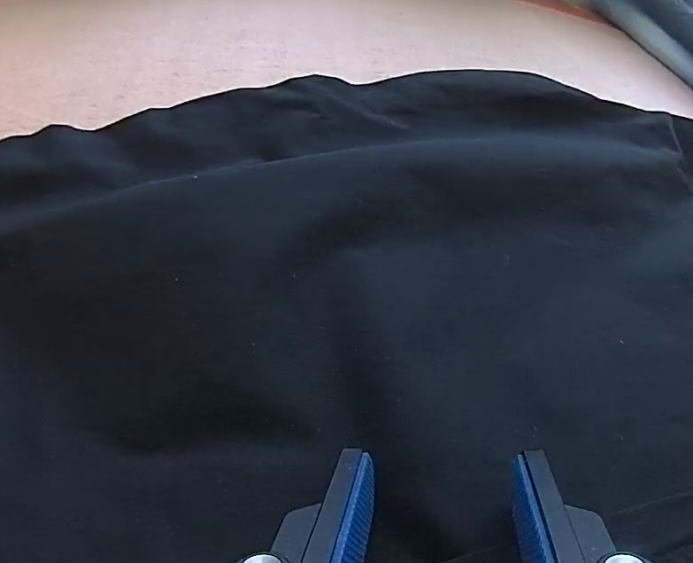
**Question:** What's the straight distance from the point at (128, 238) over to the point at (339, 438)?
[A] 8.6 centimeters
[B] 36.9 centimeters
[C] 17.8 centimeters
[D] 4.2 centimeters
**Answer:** [A] 8.6 centimeters

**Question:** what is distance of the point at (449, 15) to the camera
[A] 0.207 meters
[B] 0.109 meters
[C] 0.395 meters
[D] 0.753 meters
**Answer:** [C] 0.395 meters

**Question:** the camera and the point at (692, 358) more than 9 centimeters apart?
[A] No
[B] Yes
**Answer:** [B] Yes

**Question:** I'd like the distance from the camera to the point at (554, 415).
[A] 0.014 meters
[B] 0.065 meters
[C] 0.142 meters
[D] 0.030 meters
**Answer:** [C] 0.142 meters

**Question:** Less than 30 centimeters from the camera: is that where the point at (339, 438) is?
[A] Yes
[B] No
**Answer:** [A] Yes

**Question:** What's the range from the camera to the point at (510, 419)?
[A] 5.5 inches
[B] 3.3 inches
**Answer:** [A] 5.5 inches

